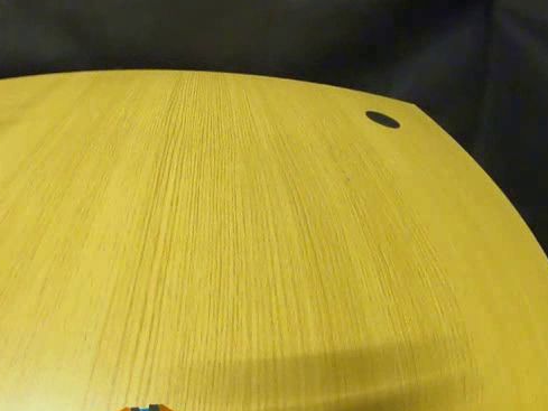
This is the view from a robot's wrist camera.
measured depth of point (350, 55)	0.76 meters
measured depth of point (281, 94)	0.58 meters
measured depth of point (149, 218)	0.27 meters
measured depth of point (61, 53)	0.67 meters
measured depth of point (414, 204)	0.37 meters
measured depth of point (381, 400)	0.18 meters
